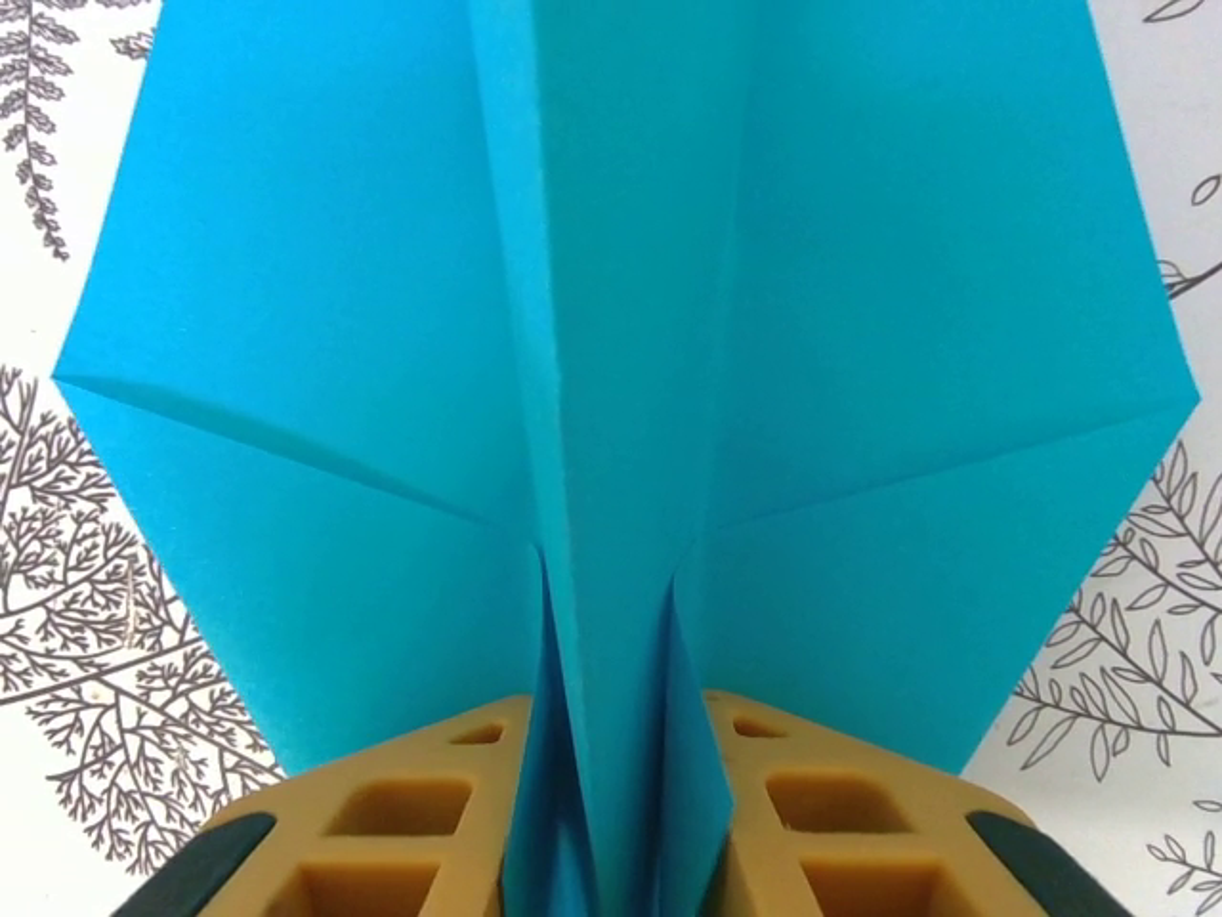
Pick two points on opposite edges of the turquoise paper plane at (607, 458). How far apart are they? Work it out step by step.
True size ≈ 12.5 cm
Opposite edges: (104, 458), (1156, 458)
Apparent size = 1156 - 104 = 1052 px
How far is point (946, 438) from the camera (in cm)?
8.7
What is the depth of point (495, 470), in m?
0.088
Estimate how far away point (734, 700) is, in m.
0.087
